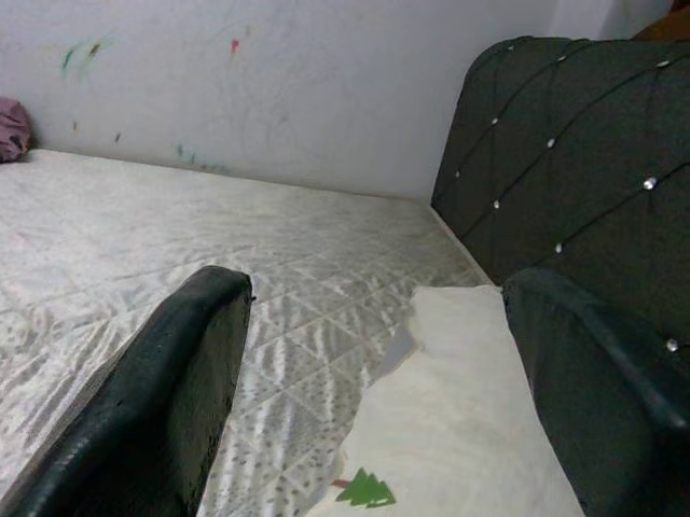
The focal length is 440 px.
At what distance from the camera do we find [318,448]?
0.546 metres

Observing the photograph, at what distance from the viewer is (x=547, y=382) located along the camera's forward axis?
0.087 m

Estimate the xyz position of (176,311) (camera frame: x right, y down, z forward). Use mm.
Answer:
(-28, 9, 73)

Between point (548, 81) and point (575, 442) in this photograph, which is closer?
point (575, 442)

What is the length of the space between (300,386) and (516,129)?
767 mm

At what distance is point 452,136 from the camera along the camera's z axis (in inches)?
52.74

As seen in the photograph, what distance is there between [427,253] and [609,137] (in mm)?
490

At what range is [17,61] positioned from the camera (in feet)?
3.890

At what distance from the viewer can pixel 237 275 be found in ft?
0.298

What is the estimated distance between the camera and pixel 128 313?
2.296ft

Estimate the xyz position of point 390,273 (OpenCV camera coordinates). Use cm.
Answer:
(10.2, 4.0, 99.0)

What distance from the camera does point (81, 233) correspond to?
893 millimetres

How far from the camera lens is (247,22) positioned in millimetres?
1204

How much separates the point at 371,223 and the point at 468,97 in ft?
1.532

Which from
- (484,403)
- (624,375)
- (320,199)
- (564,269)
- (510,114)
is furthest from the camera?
(320,199)

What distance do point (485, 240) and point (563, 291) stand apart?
1053 millimetres

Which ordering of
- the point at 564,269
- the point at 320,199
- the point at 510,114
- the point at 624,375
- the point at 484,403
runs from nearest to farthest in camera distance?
the point at 624,375
the point at 484,403
the point at 564,269
the point at 510,114
the point at 320,199

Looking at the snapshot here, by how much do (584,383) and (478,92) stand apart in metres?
1.274

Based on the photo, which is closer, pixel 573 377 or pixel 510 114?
pixel 573 377

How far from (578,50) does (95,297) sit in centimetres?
102.5

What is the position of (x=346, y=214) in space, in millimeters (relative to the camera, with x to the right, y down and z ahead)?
(3, -115, 1247)

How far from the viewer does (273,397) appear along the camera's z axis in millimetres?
604

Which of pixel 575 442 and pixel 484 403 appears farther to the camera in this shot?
pixel 484 403
